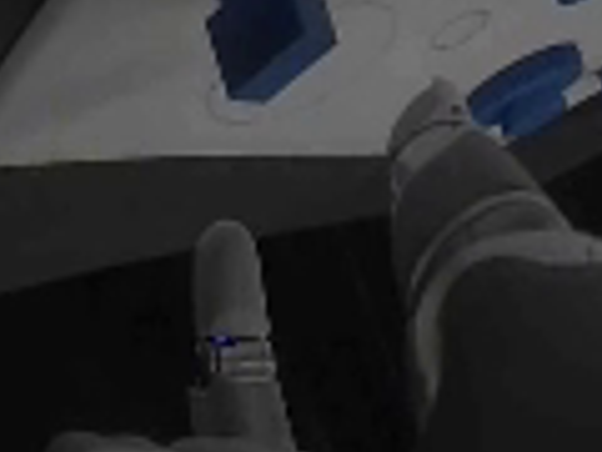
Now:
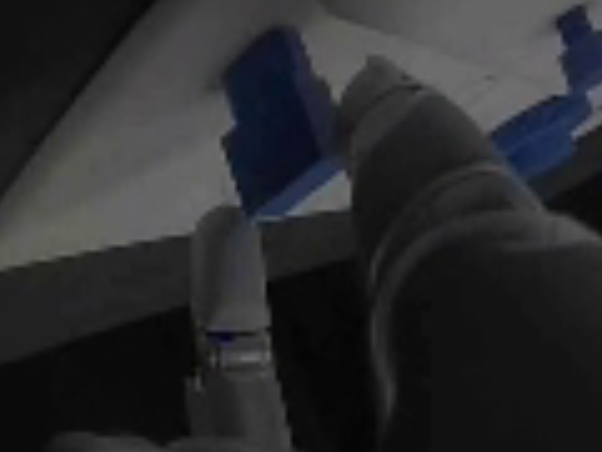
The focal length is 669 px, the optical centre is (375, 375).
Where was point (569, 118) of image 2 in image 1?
[561, 72]
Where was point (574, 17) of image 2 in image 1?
out of view
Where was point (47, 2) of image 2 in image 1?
out of view
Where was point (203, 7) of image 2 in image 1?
out of view
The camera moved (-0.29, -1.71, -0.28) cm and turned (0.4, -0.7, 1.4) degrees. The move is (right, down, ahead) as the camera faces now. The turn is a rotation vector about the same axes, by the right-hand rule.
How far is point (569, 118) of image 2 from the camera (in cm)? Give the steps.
Same point in image 1: (561, 72)
Lens distortion: too large to triangulate
Depth by eye ≈ 29.0 cm
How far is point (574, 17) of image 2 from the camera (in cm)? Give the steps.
Same point in image 1: out of view, so can't triangulate
Depth by eye ≈ 14.0 cm
